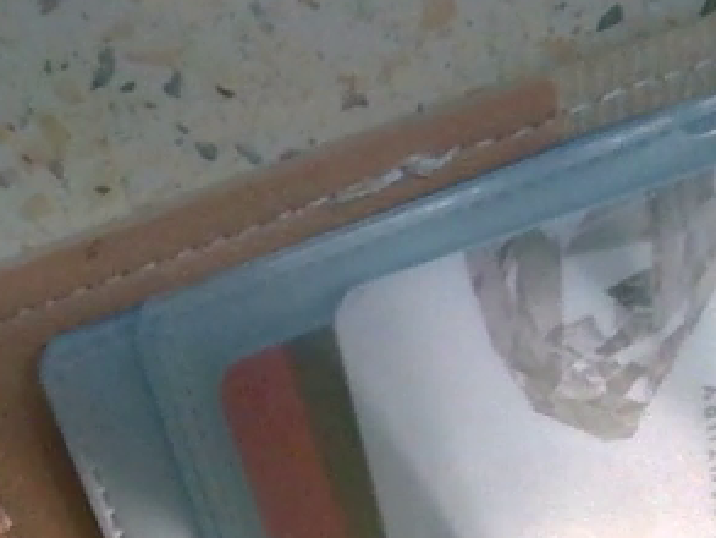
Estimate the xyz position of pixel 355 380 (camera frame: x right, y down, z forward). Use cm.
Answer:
(0.0, 0.9, 8.0)

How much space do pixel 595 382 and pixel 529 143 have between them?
0.85 inches

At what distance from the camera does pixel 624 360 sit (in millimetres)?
86

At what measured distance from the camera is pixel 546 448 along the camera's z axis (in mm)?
86

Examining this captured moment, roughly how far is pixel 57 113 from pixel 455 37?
33 millimetres

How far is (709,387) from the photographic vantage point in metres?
0.090

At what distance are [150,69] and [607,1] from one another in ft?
0.131

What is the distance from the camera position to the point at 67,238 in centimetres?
7.5

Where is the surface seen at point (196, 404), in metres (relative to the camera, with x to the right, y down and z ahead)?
(-0.013, 0.011, 0.076)

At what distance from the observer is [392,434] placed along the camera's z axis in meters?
0.082

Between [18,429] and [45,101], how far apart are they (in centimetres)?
2.6

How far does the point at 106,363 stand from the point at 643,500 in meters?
0.051

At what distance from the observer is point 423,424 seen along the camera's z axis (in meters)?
0.082

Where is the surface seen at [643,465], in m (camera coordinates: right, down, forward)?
(0.026, 0.018, 0.089)

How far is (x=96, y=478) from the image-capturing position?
75 millimetres

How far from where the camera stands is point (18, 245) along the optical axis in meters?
0.074

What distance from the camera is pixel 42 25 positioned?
71mm
